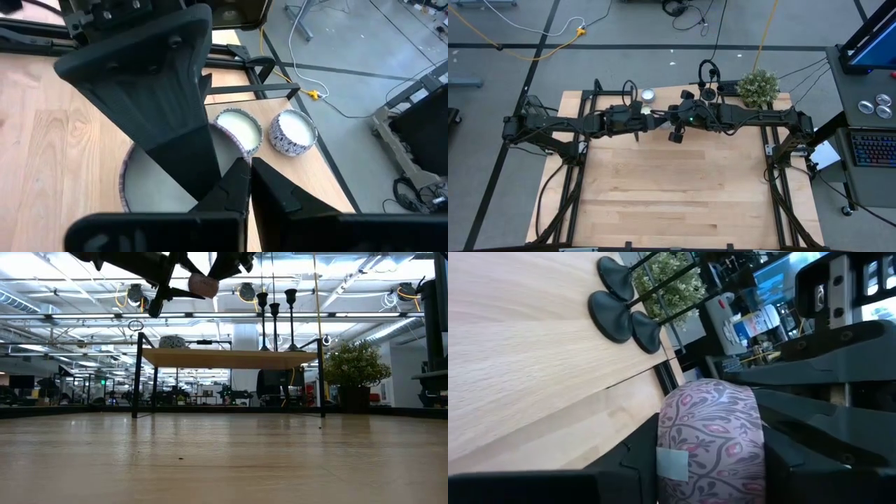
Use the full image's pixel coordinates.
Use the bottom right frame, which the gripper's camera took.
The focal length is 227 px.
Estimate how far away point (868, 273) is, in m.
0.133
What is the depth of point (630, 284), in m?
0.328
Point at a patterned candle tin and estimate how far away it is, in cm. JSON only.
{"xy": [713, 438], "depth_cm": 7.3}
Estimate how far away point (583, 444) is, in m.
0.358
